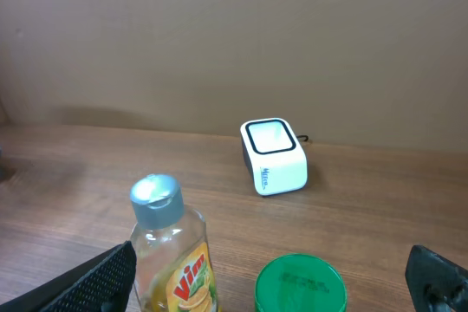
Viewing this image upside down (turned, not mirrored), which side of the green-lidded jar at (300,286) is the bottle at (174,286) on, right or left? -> Right.
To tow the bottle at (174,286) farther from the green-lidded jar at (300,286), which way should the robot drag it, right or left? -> Left.
